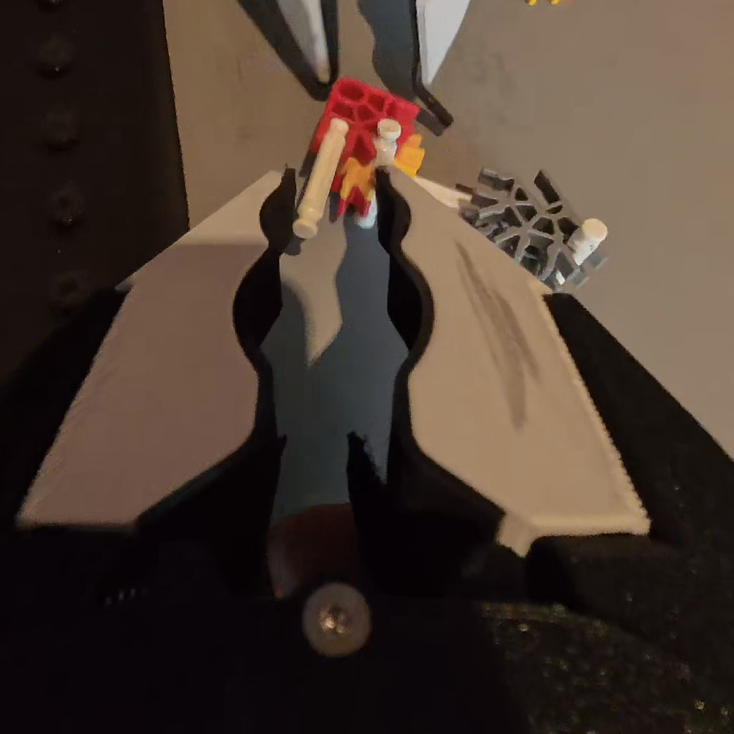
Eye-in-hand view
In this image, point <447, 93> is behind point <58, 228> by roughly 3 centimetres.
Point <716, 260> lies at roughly 17 centimetres from the camera.
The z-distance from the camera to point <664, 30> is 18 centimetres.
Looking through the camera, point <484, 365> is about 8 centimetres away.
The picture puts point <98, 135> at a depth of 14 centimetres.
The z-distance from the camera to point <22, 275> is 14 centimetres.
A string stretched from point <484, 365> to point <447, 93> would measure 12 centimetres.
